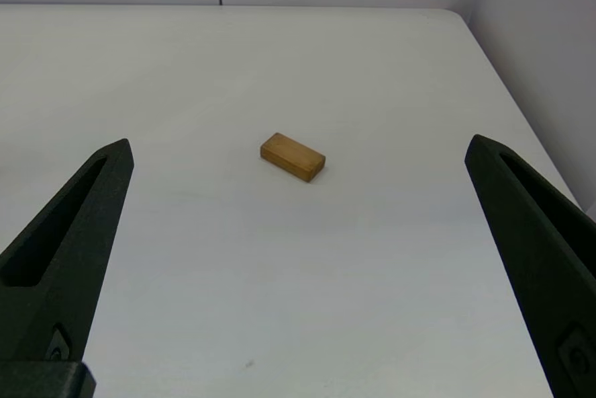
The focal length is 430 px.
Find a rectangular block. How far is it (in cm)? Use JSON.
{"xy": [292, 156], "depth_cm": 42.3}
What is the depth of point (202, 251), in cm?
36.6
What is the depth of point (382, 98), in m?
0.530
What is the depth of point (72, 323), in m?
0.082
